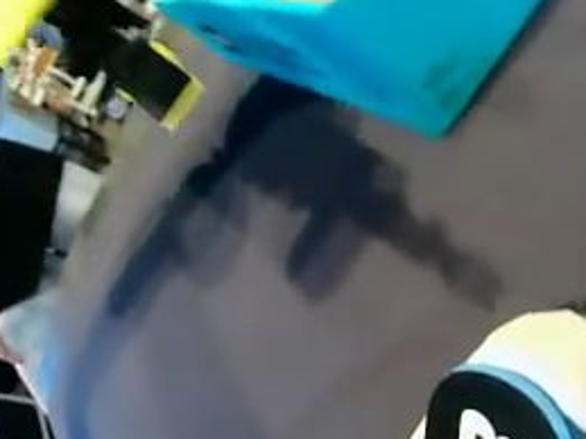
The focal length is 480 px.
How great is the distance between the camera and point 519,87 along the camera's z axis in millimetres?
286

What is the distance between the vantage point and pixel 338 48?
10.39 inches

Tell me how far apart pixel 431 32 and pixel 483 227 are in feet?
0.405

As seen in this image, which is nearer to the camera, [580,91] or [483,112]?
[580,91]

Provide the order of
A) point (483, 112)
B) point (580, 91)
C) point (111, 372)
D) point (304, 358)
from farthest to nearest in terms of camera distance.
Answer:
point (111, 372) → point (304, 358) → point (483, 112) → point (580, 91)

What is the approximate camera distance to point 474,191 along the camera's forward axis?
0.281 meters

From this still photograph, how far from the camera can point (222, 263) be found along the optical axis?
441 millimetres

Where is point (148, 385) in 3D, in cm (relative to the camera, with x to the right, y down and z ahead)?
(-17.0, 16.7, 48.6)

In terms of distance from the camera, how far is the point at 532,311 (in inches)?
9.02

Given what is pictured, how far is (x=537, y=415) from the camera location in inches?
4.49

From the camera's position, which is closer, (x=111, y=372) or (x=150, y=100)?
(x=150, y=100)

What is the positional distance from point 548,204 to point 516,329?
0.435ft

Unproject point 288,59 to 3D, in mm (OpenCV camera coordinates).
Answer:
(-11, -128, 379)

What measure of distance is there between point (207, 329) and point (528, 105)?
1.070 feet

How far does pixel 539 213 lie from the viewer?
0.805 ft

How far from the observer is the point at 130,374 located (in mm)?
523

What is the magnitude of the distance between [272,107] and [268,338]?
22.7 centimetres

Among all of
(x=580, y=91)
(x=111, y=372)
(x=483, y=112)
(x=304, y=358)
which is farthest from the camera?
(x=111, y=372)

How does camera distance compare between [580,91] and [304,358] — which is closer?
[580,91]

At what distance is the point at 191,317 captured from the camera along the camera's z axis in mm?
453

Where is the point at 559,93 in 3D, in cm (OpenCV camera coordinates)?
(16.3, -8.6, 26.3)

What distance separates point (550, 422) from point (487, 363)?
0.029 meters

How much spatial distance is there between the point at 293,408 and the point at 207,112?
0.377 metres
